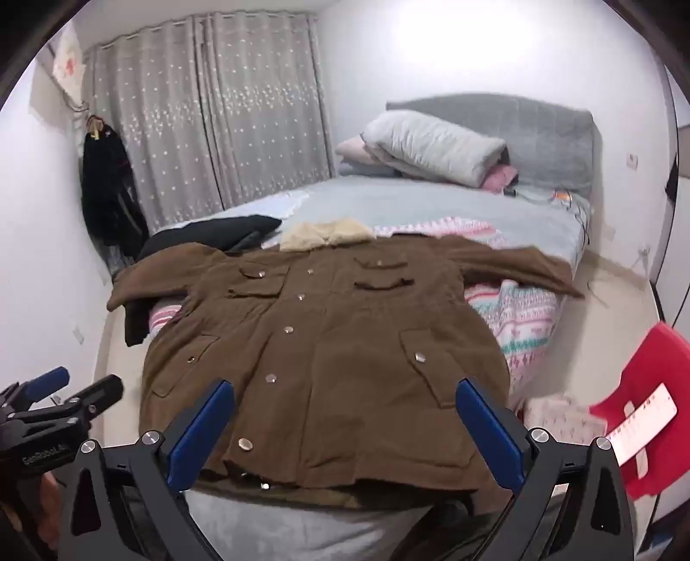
> Let me know the depth of point column 266, row 86. (Unit: centimeters)
196 cm
> Guess how far point column 220, row 129 is from the lens. (Unit: centimeters)
187 cm
> Taking depth into account, what's the distance between point column 130, row 222 and point column 266, row 86? (Unit: centimeters)
185 cm
> depth of point column 371, row 111
(Unit: centimeters)
222 cm
> From where this photo was taken, how far away is point column 130, row 222? (Unit: centimeters)
148 cm
> How far from the camera would you say point column 530, row 159 is? (Unit: centimeters)
122 cm
> Point column 180, row 103 to point column 220, row 129, how far? (Unit: centimeters)
51 cm
> need distance point column 365, row 121 to point column 371, row 111
(Unit: centimeters)
14 cm
